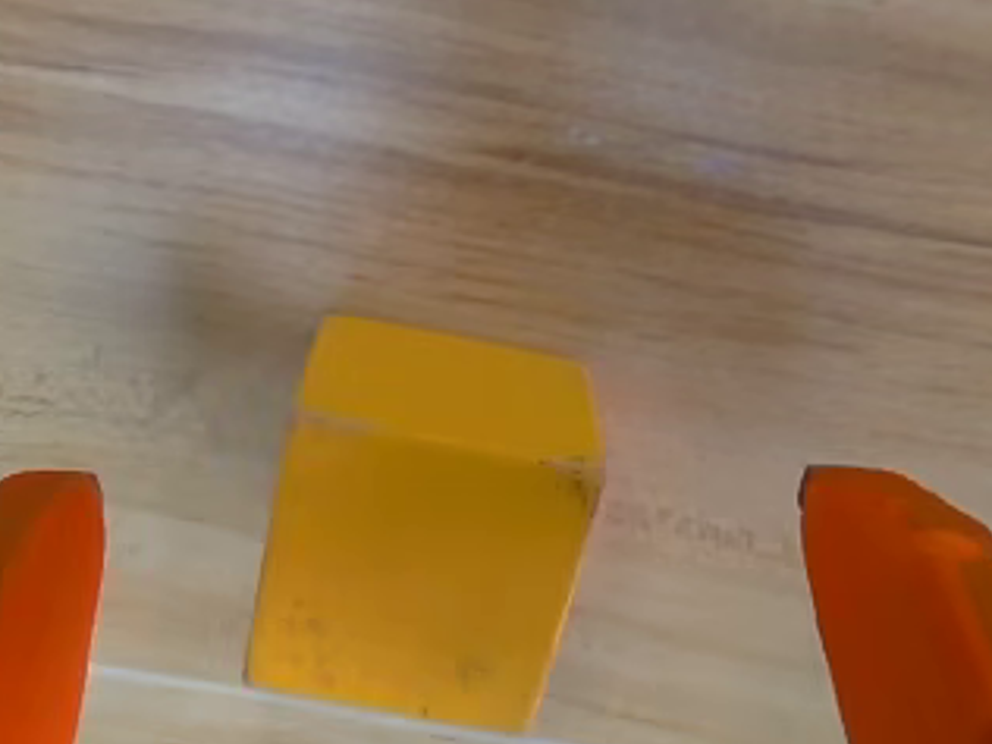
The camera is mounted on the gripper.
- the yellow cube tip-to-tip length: 52 millimeters
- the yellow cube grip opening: 37 millimeters
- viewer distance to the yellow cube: 147 millimeters
